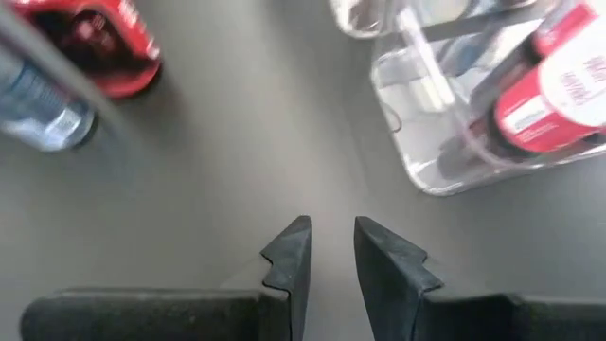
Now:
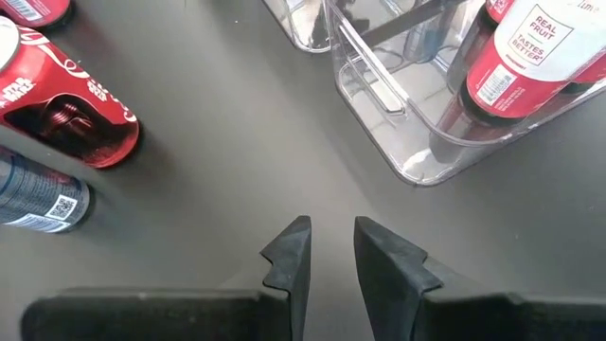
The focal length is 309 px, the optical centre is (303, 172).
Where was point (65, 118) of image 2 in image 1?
[89, 33]
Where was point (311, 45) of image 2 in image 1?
[352, 28]
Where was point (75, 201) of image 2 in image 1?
[76, 123]
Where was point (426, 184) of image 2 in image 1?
[433, 194]
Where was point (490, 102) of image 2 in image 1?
[515, 131]
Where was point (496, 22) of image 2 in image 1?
[542, 53]
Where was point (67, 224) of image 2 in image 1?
[64, 144]
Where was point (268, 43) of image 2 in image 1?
[309, 14]
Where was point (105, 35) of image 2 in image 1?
out of view
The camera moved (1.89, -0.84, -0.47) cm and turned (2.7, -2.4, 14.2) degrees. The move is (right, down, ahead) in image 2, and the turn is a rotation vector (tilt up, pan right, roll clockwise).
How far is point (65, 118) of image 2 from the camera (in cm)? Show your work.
Match in image 1: (89, 33)
Lens distortion: small
Corrected for the turn = (89, 33) rotated by (-2.7, 2.4, -14.2) degrees = (86, 106)
Shift in x = 86 - 65 = 21 px
Pixels from centre = 86 - 303 = -217 px
Depth = (focal length * move right - pixels from centre * move ahead) / shift = (309 * 1.89 - (-217) * (-0.47)) / 21 = (584.01 - 101.99) / 21 = 482.02 / 21 = 23.0 cm
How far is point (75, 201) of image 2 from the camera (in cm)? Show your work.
Match in image 1: (76, 123)
Lens distortion: small
Corrected for the turn = (76, 123) rotated by (-2.7, 2.4, -14.2) degrees = (93, 193)
Shift in x = 93 - 75 = 18 px
Pixels from centre = 93 - 303 = -210 px
Depth = (focal length * move right - pixels from centre * move ahead) / shift = (309 * 1.89 - (-210) * (-0.47)) / 18 = (584.01 - 98.7) / 18 = 485.31 / 18 = 27.0 cm
